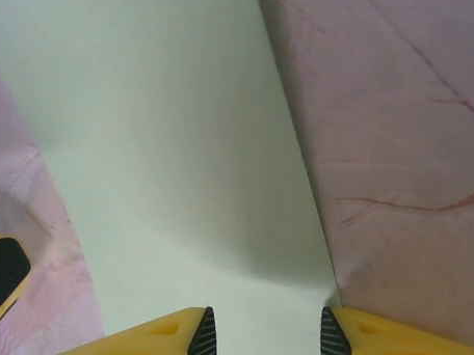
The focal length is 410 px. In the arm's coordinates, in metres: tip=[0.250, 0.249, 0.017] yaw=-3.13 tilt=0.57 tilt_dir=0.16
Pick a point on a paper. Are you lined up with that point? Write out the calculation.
Paper: at (123, 31)
Where the gripper would land: (285, 304)
Error right in the image: about -0.038 m
Error up in the image: about 0.060 m
Image right, in the arm's axes = (cos(yaw), sin(yaw)) = (cos(-3.13), sin(-3.13)) = (-1.000, -0.012)
Image up, in the arm's axes = (-sin(yaw), cos(yaw)) = (0.012, -1.000)
Move = error right * image right + error up * image up = -0.038 * (-1.000, -0.012) + 0.060 * (0.012, -1.000) = (0.039, -0.060) m
New position = tip + move = (0.250, 0.249) + (0.039, -0.060) = (0.289, 0.189) m
Distance to move = sqrt(0.039^2 + (-0.060)^2) = 0.072 m
Lined up (within 0.02 m)? 0.072 >= 0.02, so no
